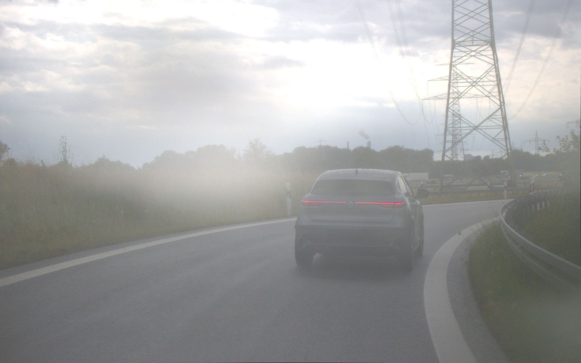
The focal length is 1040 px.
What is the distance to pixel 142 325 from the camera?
32.6 ft

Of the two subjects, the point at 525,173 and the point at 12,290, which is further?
the point at 525,173

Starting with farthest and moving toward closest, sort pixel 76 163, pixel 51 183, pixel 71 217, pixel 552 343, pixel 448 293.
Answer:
pixel 76 163 > pixel 51 183 > pixel 71 217 > pixel 448 293 > pixel 552 343

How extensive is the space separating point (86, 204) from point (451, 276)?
17843 millimetres

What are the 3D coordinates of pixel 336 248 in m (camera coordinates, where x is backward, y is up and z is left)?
(-14.44, -0.98, -0.66)

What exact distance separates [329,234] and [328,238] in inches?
2.2

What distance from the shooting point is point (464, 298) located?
40.5 feet

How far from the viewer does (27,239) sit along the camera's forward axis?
22.1 m

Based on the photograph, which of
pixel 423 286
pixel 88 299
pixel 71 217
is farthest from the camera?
pixel 71 217

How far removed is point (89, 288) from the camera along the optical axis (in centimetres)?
1243

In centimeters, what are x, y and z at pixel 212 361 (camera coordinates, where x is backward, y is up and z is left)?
(-818, -144, 60)

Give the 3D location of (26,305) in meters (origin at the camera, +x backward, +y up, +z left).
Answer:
(-10.89, -1.33, 2.76)

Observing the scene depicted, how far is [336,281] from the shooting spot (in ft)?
47.2

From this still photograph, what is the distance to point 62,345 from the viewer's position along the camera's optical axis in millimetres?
8682

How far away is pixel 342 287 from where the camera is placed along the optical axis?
14.4 metres

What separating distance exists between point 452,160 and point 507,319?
4.41 meters

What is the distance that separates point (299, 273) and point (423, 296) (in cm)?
173

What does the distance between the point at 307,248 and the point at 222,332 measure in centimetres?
497

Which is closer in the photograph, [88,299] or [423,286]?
[88,299]

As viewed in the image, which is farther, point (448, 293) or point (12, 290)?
point (448, 293)

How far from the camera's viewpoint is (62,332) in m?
9.25

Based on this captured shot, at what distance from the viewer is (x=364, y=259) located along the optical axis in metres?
14.4

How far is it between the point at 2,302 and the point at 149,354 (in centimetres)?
338
